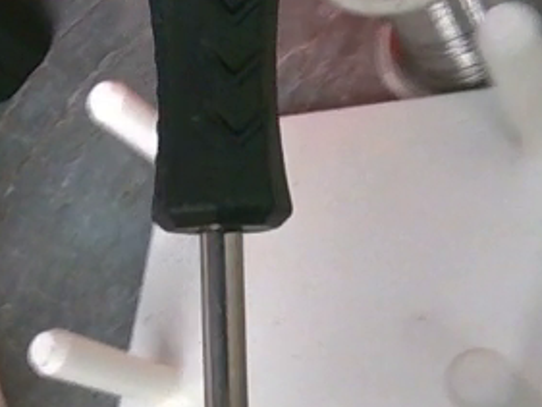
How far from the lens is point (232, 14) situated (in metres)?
0.09

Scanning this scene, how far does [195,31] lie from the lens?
8.7cm

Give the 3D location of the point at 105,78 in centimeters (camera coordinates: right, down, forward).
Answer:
(-7.8, -5.8, 35.2)

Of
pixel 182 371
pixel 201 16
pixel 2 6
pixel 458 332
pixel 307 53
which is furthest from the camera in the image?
pixel 2 6

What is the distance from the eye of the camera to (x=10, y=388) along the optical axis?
30.6 cm

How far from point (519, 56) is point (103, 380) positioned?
14.4 centimetres

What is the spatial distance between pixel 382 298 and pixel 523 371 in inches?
1.79

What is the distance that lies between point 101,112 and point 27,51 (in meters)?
0.16

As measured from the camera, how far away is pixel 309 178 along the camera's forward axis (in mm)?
257

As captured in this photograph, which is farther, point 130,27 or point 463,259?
point 130,27

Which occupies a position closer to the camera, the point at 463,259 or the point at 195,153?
the point at 195,153

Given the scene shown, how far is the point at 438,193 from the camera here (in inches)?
9.17

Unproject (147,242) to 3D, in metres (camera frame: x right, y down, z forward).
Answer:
(-0.050, 0.016, 0.301)

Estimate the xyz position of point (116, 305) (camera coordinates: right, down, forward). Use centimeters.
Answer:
(-6.2, 4.1, 29.5)

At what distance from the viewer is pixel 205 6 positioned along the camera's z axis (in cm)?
8.7

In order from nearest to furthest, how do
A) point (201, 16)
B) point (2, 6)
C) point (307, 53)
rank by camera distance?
point (201, 16)
point (307, 53)
point (2, 6)

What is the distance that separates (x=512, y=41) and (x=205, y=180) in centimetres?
11.3

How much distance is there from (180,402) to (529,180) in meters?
0.13

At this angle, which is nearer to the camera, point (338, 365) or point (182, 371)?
point (338, 365)

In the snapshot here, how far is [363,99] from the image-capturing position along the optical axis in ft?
0.91

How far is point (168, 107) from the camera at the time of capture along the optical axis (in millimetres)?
89

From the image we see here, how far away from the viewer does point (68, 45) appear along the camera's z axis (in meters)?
0.37

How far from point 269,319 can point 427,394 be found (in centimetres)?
5.8
